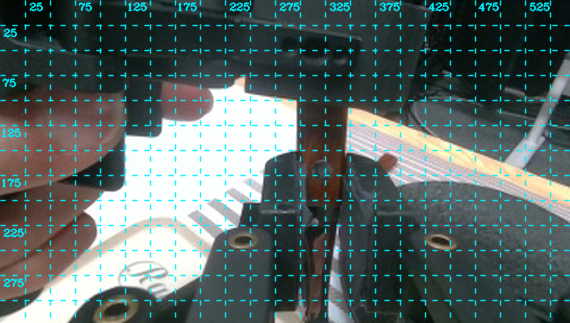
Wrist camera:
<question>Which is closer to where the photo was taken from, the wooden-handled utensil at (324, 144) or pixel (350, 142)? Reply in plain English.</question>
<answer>For the wooden-handled utensil at (324, 144) versus pixel (350, 142), closer to the camera is the wooden-handled utensil at (324, 144).</answer>
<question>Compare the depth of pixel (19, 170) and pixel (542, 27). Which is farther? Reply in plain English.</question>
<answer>From the camera's viewpoint, the farther of pixel (19, 170) and pixel (542, 27) is pixel (542, 27).</answer>
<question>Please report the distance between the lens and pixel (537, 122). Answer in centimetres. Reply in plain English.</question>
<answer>By my estimate, pixel (537, 122) is 145.6 cm from the camera.</answer>
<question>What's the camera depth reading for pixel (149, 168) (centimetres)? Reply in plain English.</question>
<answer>The distance between the lens and pixel (149, 168) is 39.7 cm.</answer>
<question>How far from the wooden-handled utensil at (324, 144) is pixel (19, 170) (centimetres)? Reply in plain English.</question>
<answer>A straight line from pixel (19, 170) to the wooden-handled utensil at (324, 144) would be 6.4 cm long.</answer>
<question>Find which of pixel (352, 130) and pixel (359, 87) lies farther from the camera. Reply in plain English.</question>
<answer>Looking at pixel (352, 130) and pixel (359, 87), the one further back is pixel (352, 130).</answer>
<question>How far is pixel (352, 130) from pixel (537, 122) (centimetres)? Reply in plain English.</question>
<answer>Pixel (352, 130) and pixel (537, 122) sit about 136.7 cm from each other.</answer>
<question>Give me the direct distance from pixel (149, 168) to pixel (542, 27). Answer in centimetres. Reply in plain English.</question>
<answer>A string stretched from pixel (149, 168) to pixel (542, 27) would measure 191.7 cm.</answer>
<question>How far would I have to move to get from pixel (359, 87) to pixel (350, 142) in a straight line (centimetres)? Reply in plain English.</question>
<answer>Measured point to point, pixel (359, 87) and pixel (350, 142) are 37.8 cm apart.</answer>
